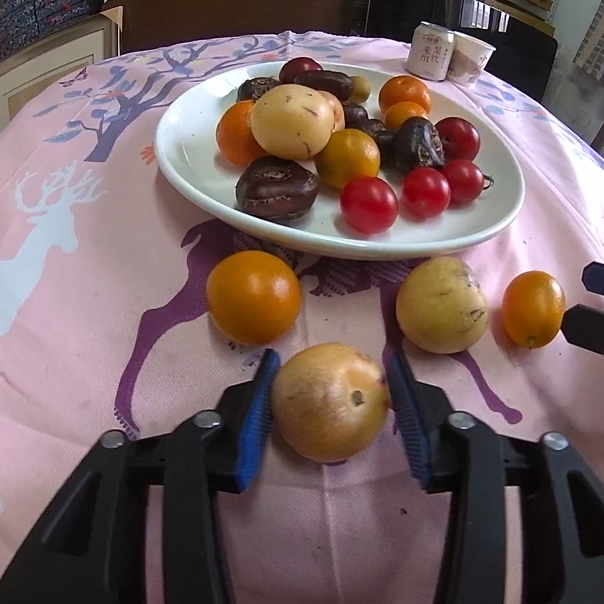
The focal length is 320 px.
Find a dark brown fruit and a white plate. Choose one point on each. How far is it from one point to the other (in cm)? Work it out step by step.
Dark brown fruit: pixel (275, 188), depth ≈ 14.7 cm
White plate: pixel (193, 165), depth ≈ 18.2 cm
Offset in the image plane ≈ 6.7 cm
Depth offset = 18.2 - 14.7 = 3.5 cm
Total distance = √(offset in the image plane² + depth offset²) = √(6.7² + 3.5²) = 7.6 cm
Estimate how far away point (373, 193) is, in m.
0.151
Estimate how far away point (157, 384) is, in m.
0.114
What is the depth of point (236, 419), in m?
0.079
